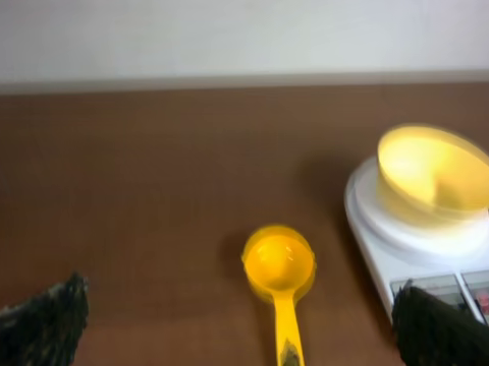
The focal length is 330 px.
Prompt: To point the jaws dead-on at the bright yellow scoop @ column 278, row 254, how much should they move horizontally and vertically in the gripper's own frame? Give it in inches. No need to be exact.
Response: 1 in to the right, 5 in down

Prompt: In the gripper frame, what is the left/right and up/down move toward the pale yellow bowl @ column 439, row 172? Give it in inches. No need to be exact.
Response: 9 in to the right, 3 in down

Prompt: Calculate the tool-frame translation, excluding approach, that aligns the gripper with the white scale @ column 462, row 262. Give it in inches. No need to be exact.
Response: 8 in to the right, 6 in down

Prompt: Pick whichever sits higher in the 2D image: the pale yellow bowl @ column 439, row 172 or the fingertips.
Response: The pale yellow bowl @ column 439, row 172

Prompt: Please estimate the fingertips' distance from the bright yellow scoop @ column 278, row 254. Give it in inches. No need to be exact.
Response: About 9 in

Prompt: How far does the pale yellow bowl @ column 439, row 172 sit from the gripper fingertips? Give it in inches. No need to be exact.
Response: About 14 in

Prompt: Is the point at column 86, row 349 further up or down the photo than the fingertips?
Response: Down

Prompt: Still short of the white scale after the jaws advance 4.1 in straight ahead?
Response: Yes

